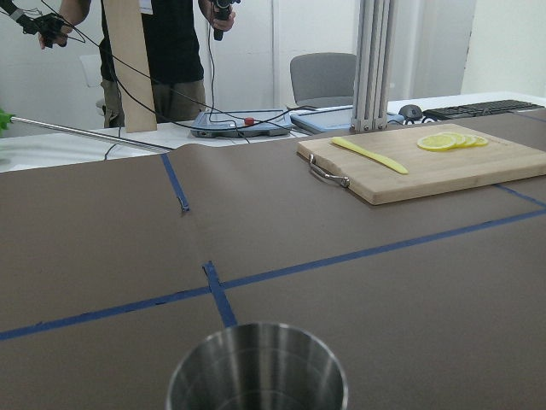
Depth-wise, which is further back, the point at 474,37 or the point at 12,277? The point at 474,37
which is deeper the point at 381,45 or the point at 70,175 The point at 381,45
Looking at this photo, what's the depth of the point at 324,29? 104.0 inches
